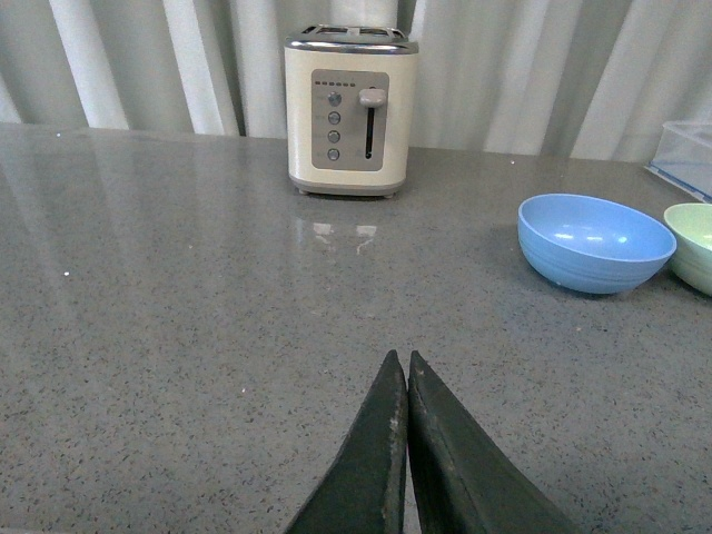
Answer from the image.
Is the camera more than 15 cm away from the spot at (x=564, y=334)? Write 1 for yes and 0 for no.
1

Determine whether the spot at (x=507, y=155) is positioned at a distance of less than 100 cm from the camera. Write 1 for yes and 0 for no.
1

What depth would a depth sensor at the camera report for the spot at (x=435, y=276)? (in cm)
42.0 cm

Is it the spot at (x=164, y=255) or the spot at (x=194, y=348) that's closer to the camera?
The spot at (x=194, y=348)

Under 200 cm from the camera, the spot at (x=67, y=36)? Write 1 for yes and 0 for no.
1

